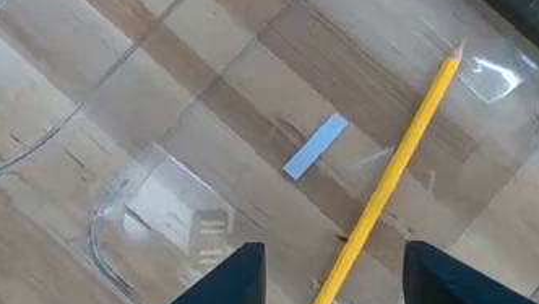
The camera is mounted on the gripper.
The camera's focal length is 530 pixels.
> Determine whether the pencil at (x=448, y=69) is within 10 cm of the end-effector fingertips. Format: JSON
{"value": false}
